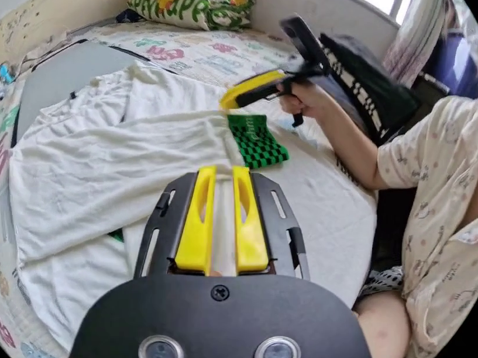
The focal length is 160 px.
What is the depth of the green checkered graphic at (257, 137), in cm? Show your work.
Actual size ≈ 13.0 cm
Edge pixels: (248, 114), (269, 165)
Size in pixels = √((269 − 248)² + (165 − 114)²) = 55 px
Depth = focal length × actual size ÷ size in pixels = 160 × 13.0 ÷ 55 = 37.8 cm
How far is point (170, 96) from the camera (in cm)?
48.3
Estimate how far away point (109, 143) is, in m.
0.35
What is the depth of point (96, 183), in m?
0.29
